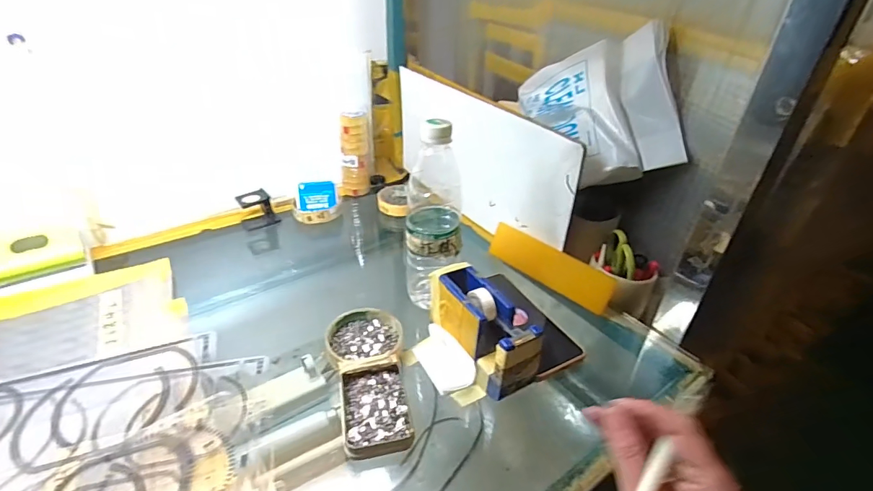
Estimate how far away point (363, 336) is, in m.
0.47
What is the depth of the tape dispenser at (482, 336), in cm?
44.6
